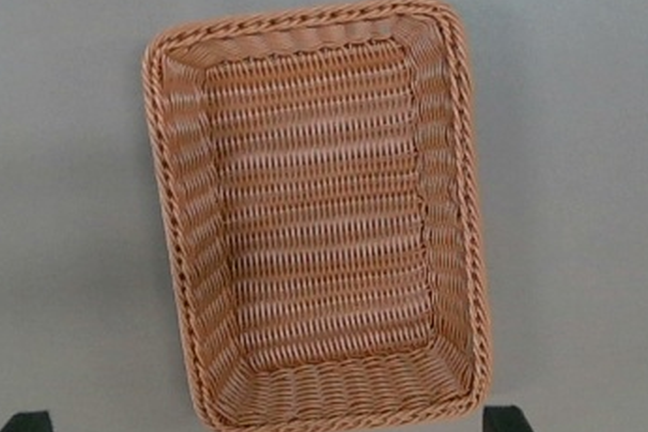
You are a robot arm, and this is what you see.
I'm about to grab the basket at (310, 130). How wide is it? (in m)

0.241 m.

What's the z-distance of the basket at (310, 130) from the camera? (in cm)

60.4 cm.

